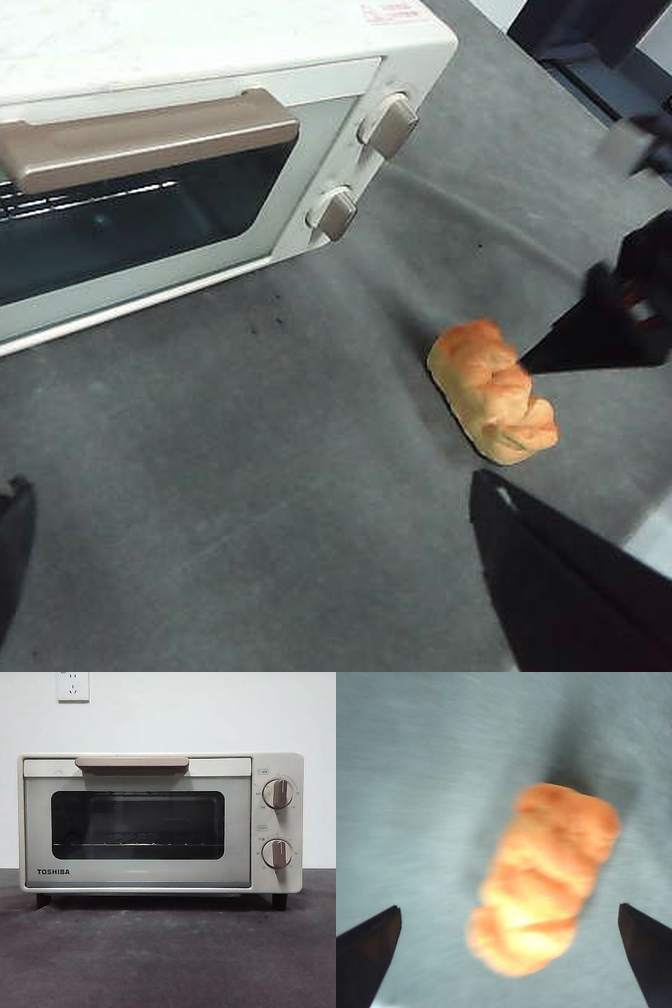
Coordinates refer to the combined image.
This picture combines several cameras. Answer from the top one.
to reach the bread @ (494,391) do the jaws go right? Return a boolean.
True

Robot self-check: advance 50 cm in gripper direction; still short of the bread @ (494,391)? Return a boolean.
False

